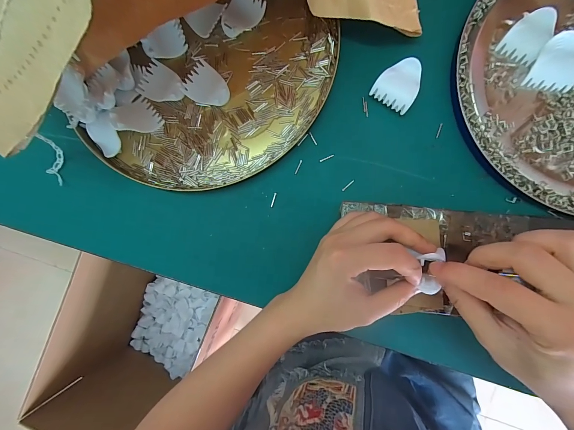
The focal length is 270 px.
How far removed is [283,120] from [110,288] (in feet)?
2.639

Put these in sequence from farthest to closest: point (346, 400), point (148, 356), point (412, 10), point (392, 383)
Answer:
1. point (148, 356)
2. point (392, 383)
3. point (346, 400)
4. point (412, 10)

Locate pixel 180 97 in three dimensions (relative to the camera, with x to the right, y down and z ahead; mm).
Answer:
(-116, -128, 295)

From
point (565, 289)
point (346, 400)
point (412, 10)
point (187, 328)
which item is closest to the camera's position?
point (565, 289)

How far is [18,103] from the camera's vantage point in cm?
20.6

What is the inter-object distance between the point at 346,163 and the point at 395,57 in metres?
0.114

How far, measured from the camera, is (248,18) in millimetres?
287

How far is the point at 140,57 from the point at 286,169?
0.203m

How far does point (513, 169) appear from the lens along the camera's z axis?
25.5 centimetres

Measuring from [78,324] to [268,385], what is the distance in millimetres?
666

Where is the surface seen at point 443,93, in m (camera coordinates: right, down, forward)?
(0.153, -0.119, 0.266)

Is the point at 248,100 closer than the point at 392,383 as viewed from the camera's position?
Yes

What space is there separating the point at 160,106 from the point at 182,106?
0.083 feet

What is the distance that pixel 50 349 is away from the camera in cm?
67.4

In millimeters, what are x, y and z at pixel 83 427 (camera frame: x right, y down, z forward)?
(-621, 648, 830)

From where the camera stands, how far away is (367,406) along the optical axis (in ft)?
1.001

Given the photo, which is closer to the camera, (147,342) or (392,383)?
(392,383)

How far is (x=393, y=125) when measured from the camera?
273mm

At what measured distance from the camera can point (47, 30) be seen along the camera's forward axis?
0.158 metres

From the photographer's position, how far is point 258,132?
289mm

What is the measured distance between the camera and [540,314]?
0.505 feet

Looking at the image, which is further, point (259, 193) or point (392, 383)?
point (392, 383)

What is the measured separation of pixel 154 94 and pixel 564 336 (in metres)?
0.387
